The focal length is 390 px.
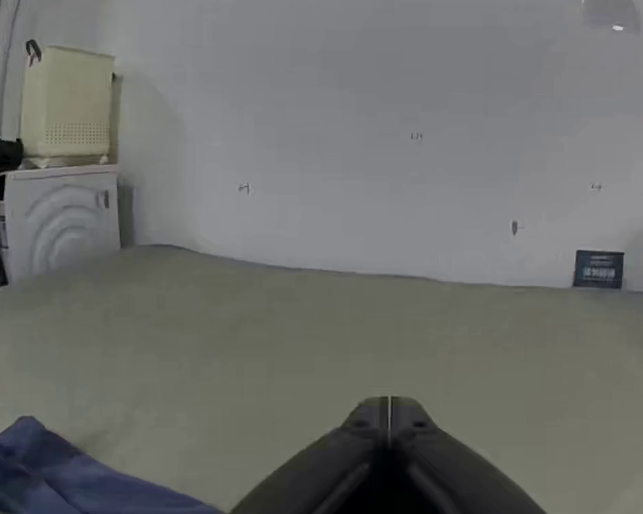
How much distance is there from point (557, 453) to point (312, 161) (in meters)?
1.153

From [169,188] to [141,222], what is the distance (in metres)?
0.241

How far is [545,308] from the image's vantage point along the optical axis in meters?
0.902

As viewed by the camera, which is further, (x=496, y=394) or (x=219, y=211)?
(x=219, y=211)

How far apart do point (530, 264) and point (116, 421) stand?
119.5 centimetres

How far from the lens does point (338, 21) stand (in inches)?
46.79

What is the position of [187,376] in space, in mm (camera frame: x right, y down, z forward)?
(-225, 196, 605)

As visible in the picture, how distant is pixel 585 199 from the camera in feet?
3.386

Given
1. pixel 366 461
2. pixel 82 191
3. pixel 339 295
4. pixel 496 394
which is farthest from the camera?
pixel 82 191

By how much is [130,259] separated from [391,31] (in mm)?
1221

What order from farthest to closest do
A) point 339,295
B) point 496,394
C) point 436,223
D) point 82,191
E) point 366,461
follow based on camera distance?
point 82,191 > point 436,223 > point 339,295 > point 496,394 > point 366,461

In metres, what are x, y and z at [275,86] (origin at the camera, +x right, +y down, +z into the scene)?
(-0.183, -0.609, 1.318)

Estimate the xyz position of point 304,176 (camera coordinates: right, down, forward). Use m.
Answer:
(-0.063, -0.281, 1.347)

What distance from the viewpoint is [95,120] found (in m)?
1.479

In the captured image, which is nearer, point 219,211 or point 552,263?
point 552,263

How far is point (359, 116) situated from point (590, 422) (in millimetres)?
1109

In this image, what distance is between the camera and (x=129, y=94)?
5.166ft

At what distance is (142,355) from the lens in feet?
2.178

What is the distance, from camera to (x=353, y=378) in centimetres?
61.9

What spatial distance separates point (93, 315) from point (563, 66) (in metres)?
1.508

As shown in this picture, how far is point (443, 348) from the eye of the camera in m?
0.714

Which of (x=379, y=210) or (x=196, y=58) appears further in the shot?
(x=196, y=58)

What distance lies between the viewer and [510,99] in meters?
1.055
